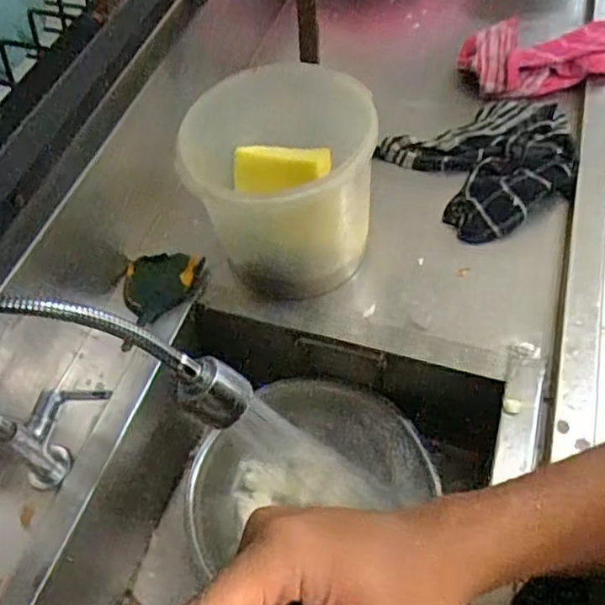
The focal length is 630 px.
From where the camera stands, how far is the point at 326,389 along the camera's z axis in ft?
2.600

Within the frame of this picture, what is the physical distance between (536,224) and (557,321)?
13.4 centimetres

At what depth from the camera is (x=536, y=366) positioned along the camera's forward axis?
66.3 centimetres

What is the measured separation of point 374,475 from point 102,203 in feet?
1.519

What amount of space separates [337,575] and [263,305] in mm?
504

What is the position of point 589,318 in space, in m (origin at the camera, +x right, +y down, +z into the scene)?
(0.301, 0.016, 0.670)

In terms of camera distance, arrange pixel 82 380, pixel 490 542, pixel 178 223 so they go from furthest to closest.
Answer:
pixel 178 223 → pixel 82 380 → pixel 490 542

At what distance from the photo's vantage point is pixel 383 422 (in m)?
0.761

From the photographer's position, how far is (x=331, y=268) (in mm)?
708

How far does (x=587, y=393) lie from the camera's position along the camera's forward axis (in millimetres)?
622

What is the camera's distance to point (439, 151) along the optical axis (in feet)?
2.746

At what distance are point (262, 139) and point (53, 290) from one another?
1.034ft

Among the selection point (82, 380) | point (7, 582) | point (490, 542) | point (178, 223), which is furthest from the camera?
point (178, 223)

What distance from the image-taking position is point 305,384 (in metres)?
0.794

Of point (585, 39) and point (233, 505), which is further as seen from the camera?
point (585, 39)

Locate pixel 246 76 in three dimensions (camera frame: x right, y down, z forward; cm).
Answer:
(-6.5, -26.4, 71.3)

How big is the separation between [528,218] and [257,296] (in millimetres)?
339

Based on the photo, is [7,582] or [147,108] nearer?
[7,582]

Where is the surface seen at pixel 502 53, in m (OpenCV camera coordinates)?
(0.294, -0.366, 0.905)

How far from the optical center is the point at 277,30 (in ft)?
3.144

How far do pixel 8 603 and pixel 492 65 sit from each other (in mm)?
890

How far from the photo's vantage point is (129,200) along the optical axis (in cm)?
78.9

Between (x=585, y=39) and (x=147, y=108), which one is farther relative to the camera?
(x=585, y=39)
